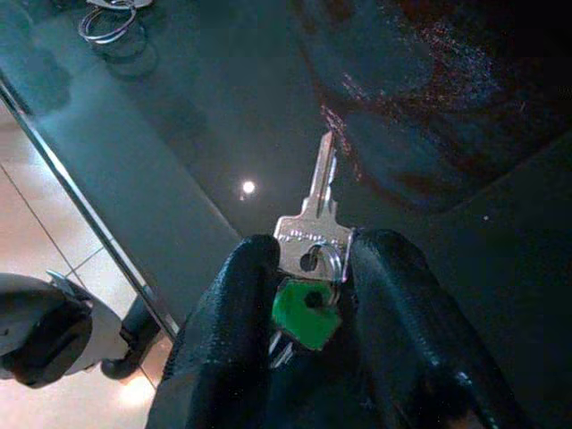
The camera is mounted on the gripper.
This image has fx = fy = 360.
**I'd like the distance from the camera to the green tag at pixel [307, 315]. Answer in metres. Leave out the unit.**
0.102

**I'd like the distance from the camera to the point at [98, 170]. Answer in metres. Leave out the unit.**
0.142

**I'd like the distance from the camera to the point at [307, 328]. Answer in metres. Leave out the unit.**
0.102

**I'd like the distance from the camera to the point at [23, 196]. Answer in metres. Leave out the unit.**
0.875

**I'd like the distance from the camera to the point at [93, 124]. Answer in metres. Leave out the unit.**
0.150

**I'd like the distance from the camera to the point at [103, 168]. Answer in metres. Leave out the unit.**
0.142

